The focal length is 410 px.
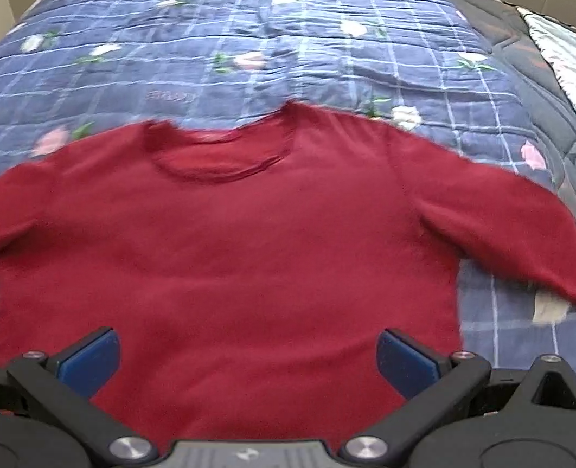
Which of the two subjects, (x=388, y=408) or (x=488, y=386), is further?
(x=388, y=408)

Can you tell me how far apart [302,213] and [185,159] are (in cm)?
14.4

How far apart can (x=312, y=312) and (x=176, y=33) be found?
542mm

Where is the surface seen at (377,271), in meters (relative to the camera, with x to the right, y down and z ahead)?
(0.076, 0.032, 0.334)

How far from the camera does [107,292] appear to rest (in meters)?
0.32

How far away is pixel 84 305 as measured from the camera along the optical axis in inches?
11.99

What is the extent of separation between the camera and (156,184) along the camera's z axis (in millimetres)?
389

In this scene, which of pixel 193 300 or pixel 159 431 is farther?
pixel 193 300

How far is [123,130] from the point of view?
42.0cm

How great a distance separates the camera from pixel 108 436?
0.197ft

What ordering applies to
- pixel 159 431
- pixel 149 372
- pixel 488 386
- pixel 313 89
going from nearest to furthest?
pixel 488 386
pixel 159 431
pixel 149 372
pixel 313 89

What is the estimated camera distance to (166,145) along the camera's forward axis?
0.43 meters

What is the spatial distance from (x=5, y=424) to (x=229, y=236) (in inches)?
11.92

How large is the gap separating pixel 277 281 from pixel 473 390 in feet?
0.82

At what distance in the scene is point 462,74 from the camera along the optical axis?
53.5 centimetres

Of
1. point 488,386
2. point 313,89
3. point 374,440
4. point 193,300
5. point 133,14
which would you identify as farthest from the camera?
point 133,14

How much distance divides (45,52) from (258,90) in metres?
0.42

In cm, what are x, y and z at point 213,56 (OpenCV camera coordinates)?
(-10.7, -26.9, 55.8)

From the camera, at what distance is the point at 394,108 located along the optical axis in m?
0.48

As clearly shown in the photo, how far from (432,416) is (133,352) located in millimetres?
267

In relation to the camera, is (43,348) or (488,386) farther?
(43,348)

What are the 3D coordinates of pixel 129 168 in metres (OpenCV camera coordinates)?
(-0.166, -0.070, 0.397)

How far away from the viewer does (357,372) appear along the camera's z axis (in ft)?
0.91
